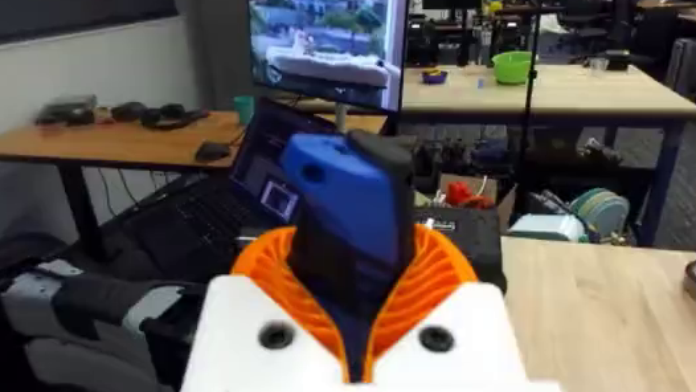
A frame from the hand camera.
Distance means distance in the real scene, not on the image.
> what is distance between point x=89, y=175 and point x=218, y=166
Tell me briefly.
About 1.51 m.
> How far back from the lens is point x=41, y=211? Tell me briefly.
Its depth is about 2.34 m.
> What's the depth to point x=93, y=9? Tell me briefly.
It's about 2.60 m away.
> I'd like the distance from the camera to point x=557, y=81. Tell me briefly.
Depth: 2.42 m.
> Point x=252, y=168 vs point x=218, y=166: is the first one farther from the camera?
No
> Check if point x=89, y=175 is closer to camera than point x=525, y=295.
No
> From point x=557, y=81, how far is point x=93, y=9? Tell me briefly.
2.46 m
